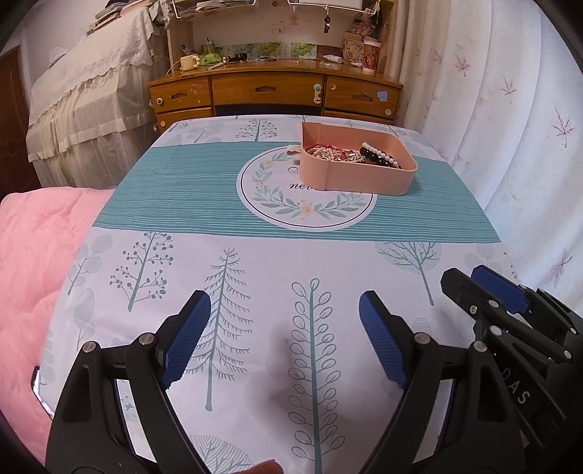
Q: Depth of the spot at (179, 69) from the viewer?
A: Roughly 36.1 inches.
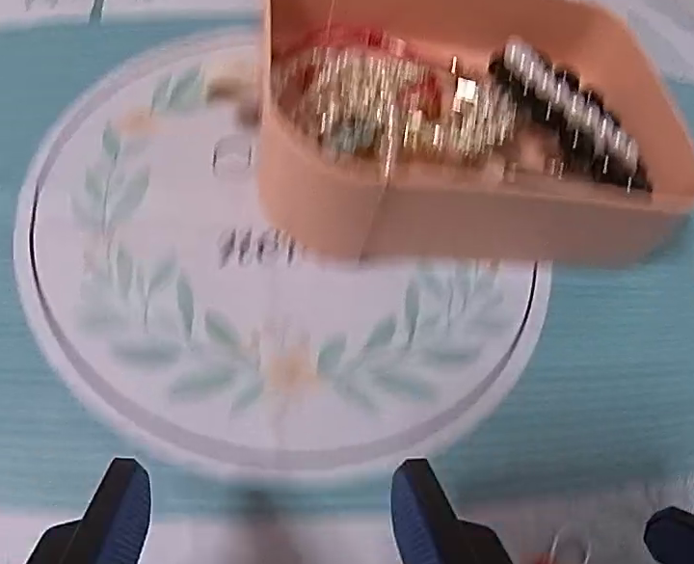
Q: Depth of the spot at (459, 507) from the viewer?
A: Roughly 6.9 inches.
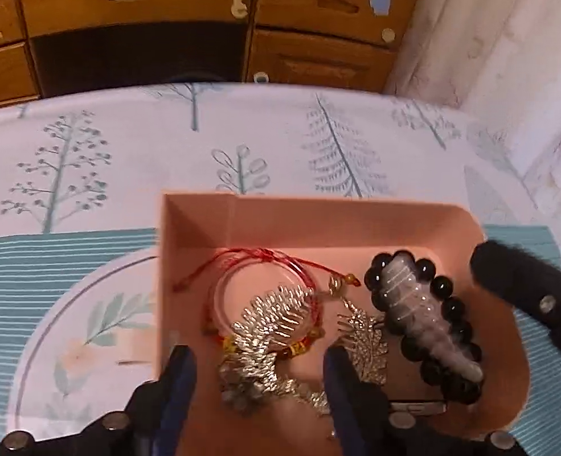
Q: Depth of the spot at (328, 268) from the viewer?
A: Roughly 8.0 inches.
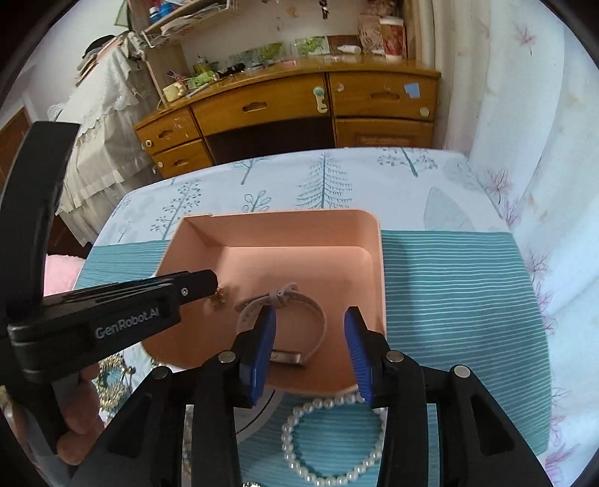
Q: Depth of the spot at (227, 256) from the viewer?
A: Roughly 8.8 inches.
